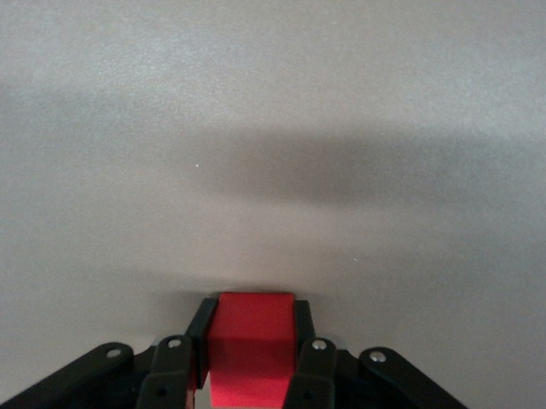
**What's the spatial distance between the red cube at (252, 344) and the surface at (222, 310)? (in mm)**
22 mm.

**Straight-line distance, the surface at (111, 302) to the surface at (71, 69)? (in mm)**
105 mm.

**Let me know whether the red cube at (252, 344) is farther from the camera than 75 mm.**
Yes.

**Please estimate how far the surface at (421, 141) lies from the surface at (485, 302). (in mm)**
83 mm.

